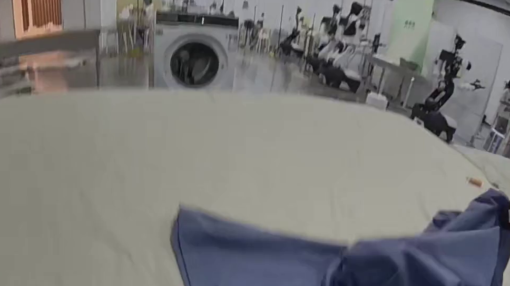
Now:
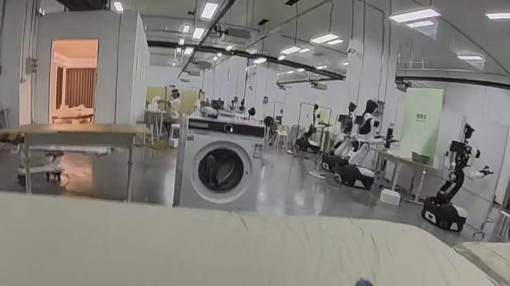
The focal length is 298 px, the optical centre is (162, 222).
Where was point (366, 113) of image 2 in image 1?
[351, 15]
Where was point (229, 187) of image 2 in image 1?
[205, 83]
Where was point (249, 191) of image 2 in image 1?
[226, 83]
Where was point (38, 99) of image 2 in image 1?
[2, 23]
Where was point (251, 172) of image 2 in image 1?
[226, 65]
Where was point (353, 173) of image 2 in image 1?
[338, 75]
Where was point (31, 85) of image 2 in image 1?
out of view
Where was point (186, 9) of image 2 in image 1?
out of view
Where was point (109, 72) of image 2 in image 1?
out of view
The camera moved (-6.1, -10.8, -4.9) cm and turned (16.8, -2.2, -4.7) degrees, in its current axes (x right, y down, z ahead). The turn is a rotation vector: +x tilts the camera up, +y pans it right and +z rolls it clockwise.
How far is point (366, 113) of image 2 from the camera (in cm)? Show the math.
Same point in image 1: (351, 15)
Lens distortion: too large to triangulate
Depth ≈ 416.7 cm
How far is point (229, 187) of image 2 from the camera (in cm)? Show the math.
Same point in image 1: (205, 83)
Lens distortion: too large to triangulate
Depth ≈ 231.1 cm
